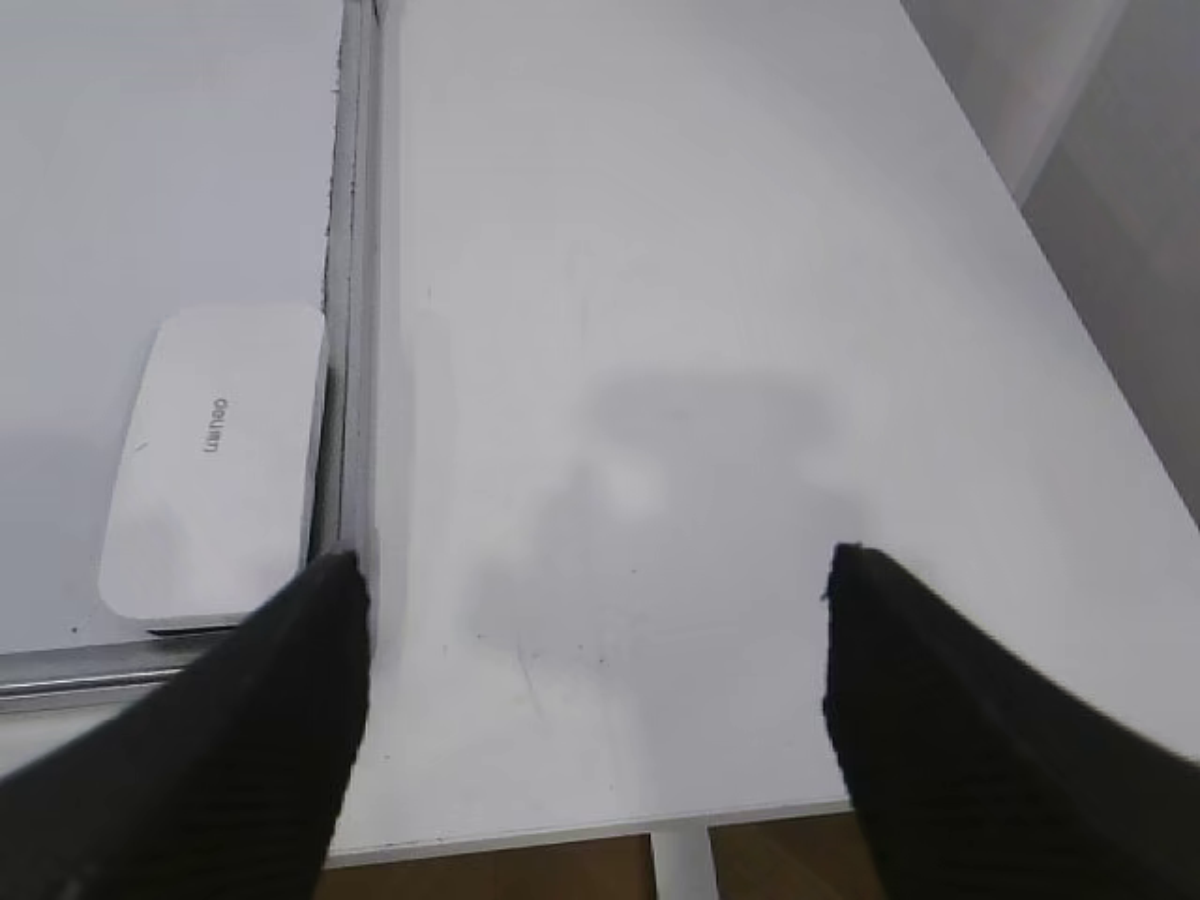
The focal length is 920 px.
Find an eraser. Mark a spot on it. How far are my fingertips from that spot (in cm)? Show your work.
Where the fingertips would meet: pixel (595, 608), depth: about 12.1 cm
Eraser: pixel (212, 467), depth: about 30.9 cm
Forward = object depth - fingertip depth = 30.9 - 12.1 = 18.8 cm
Right of the fingertips: about -12.9 cm
Down from the fingertips: about -0.8 cm
Straight-line distance = sqrt(forward^2 + right^2 + down^2) = sqrt(18.8^2 + (-12.9)^2 + (-0.8)^2) = 22.8 cm
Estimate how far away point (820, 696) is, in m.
0.32
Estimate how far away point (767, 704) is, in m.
0.31
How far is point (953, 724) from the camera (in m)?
0.09
